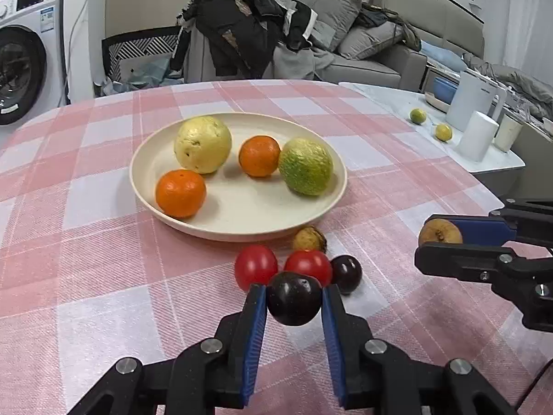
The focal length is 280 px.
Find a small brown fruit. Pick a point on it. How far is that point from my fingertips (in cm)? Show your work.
Where the fingertips would meet: at (293, 291), depth ≈ 13.1 cm
Small brown fruit: at (308, 240), depth ≈ 18.9 cm
Forward = object depth - fingertip depth = 18.9 - 13.1 = 5.8 cm
Right of the fingertips ≈ 1.0 cm
Down from the fingertips ≈ -2.0 cm
Total distance = √(forward² + right² + down²) = √(5.8² + 1.0² + (-2.0)²) = 6.2 cm
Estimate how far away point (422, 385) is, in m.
0.06
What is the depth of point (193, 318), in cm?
15.6
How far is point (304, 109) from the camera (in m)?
0.43
